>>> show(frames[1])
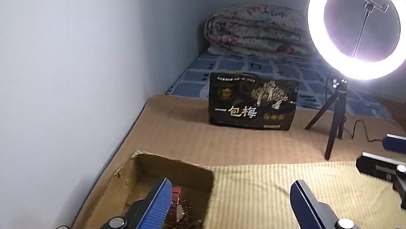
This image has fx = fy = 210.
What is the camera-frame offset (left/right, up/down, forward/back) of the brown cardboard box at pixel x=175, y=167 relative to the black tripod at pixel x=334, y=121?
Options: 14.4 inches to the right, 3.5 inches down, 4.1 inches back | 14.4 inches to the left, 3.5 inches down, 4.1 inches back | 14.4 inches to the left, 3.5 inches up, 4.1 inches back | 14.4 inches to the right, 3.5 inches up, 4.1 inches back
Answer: 14.4 inches to the left, 3.5 inches down, 4.1 inches back
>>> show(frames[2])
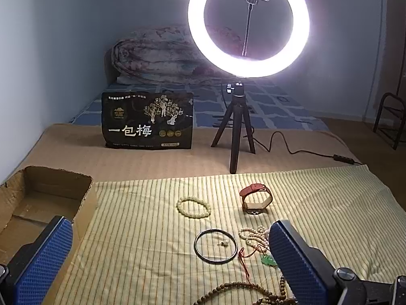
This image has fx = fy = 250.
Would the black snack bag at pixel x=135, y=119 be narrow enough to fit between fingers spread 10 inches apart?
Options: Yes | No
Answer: Yes
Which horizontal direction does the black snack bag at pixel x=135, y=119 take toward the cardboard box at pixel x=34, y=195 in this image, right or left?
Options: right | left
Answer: left
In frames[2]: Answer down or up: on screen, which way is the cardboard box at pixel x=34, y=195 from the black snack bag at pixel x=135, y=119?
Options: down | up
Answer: down
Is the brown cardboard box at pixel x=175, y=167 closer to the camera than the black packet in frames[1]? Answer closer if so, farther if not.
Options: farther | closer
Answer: closer
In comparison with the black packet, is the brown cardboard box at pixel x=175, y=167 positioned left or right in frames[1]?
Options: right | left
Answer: left
